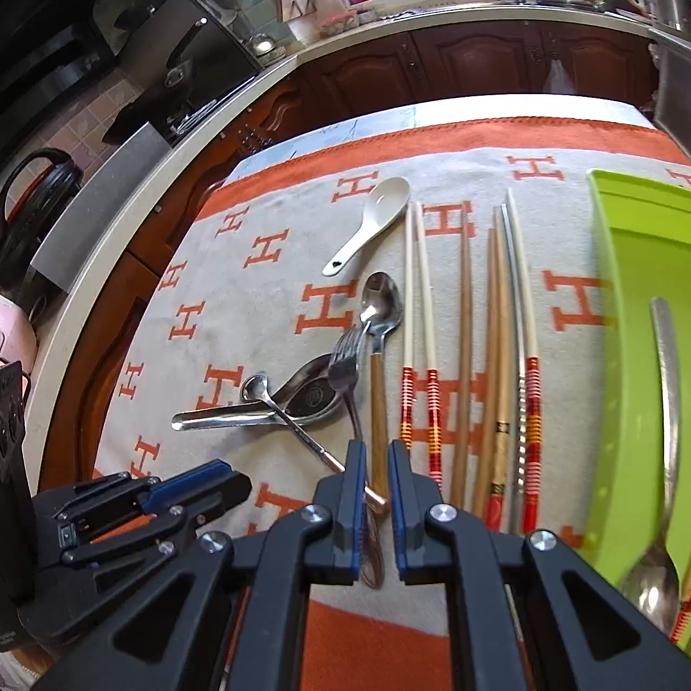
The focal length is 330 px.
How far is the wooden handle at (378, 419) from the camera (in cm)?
18.5
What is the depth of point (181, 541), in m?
0.105
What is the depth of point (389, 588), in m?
0.139
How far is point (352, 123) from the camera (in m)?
0.388
